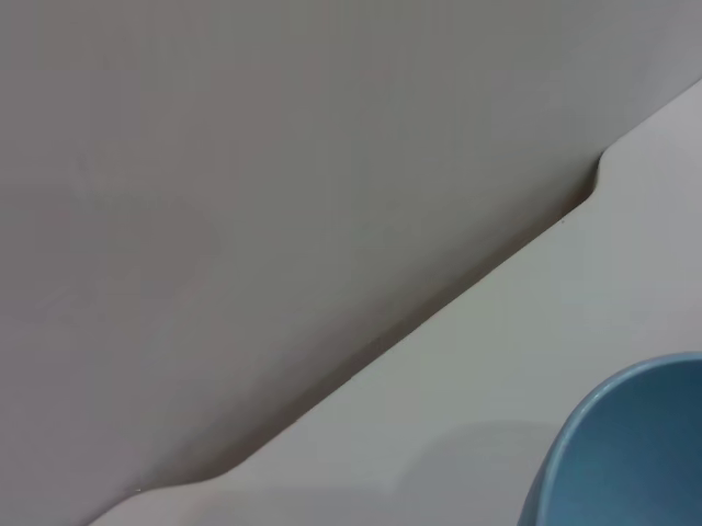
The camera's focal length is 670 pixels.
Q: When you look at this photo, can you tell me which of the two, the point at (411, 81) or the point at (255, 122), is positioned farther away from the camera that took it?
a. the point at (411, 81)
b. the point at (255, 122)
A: a
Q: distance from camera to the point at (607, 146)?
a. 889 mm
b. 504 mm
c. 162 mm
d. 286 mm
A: b
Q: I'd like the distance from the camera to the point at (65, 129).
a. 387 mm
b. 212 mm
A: b
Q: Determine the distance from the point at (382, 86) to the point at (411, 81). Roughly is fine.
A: 19 mm
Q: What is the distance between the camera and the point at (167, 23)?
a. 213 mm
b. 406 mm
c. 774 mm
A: a
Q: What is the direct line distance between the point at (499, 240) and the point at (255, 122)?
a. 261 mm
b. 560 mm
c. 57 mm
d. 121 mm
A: a
